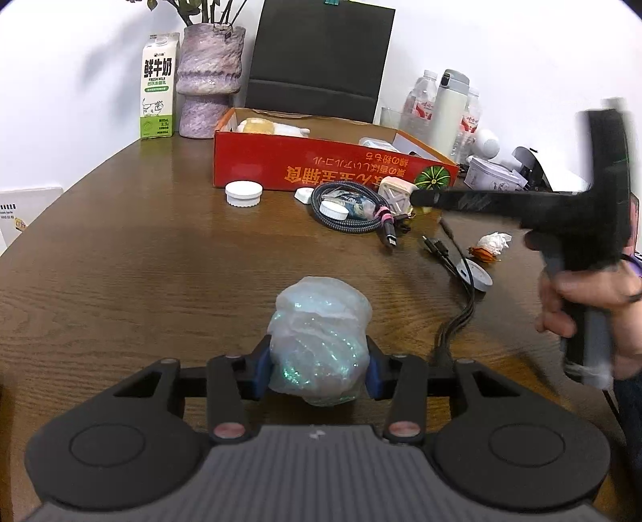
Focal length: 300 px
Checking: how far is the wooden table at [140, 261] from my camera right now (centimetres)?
About 21.2 cm.

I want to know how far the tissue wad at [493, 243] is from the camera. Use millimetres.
About 305 mm.

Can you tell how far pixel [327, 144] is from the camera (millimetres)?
About 321 mm.

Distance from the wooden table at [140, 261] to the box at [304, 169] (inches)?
About 8.3 in.

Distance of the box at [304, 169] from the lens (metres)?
About 0.338 m.

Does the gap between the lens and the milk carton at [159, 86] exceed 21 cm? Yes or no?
Yes.

